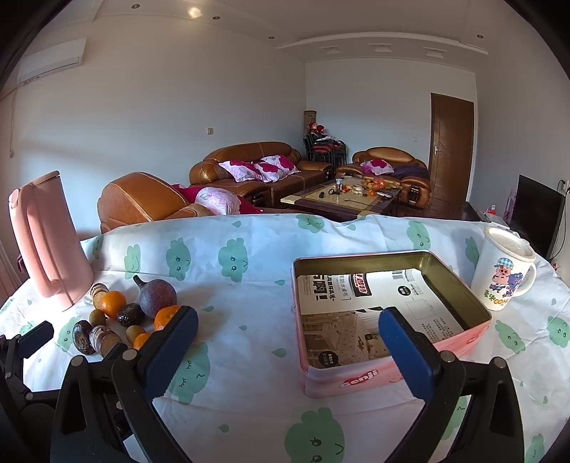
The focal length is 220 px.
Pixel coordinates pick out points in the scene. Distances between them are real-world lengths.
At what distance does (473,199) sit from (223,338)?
175.07 inches

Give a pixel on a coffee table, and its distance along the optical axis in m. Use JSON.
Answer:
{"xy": [342, 196], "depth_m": 1.755}

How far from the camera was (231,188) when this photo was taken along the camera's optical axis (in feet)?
6.614

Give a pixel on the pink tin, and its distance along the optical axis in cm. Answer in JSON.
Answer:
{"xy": [463, 292], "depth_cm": 18.9}

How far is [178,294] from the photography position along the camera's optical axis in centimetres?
26.1

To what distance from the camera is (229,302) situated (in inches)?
9.95

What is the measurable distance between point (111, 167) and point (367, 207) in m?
2.388

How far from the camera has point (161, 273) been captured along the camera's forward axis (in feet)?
0.989

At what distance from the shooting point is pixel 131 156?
1.703 meters

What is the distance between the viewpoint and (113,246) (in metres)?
0.304

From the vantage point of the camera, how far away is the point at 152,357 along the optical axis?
0.060 meters

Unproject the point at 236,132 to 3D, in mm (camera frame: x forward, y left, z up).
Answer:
(2793, 743, 1621)

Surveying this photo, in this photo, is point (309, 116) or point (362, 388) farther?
point (309, 116)

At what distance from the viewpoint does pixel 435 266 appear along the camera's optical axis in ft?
0.808

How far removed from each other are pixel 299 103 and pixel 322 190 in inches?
118.69

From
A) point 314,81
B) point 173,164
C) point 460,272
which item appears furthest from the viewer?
point 314,81

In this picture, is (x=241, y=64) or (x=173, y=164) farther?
(x=241, y=64)

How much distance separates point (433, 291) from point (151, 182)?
135.7 centimetres

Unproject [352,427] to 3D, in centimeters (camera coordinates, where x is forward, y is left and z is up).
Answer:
(11.8, -4.9, -13.9)

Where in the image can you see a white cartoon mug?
(504, 274)
